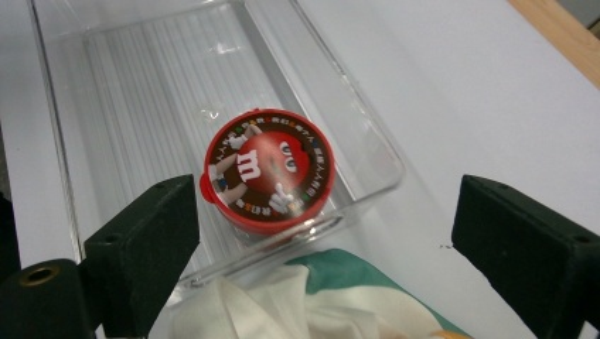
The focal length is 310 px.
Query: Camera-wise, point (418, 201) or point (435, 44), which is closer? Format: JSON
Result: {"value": "point (418, 201)"}
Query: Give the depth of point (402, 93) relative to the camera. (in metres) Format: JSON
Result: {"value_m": 0.277}
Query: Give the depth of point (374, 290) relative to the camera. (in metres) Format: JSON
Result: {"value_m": 0.193}
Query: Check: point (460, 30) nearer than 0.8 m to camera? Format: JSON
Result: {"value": true}
